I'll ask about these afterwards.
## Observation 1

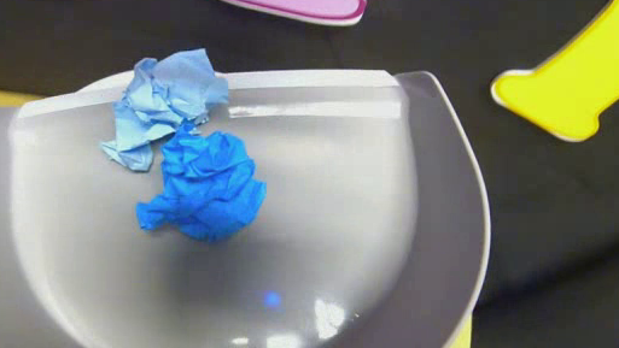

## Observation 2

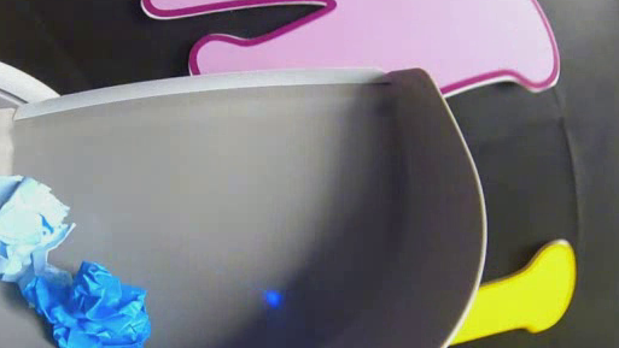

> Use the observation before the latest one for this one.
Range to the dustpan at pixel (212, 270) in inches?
5.6 in or so.
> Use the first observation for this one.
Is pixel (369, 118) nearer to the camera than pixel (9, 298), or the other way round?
The closer one is pixel (9, 298).
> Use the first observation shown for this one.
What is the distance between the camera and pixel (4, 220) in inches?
Somewhere near 5.1 in.
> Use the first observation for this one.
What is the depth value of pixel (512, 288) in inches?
Looks like 26.2 in.
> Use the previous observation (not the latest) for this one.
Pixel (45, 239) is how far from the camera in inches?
Somewhere near 5.3 in.
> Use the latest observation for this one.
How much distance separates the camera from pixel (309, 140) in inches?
About 6.5 in.
